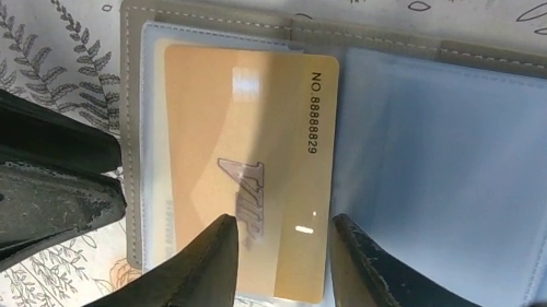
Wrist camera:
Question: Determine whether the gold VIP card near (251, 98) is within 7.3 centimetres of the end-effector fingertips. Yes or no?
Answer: Yes.

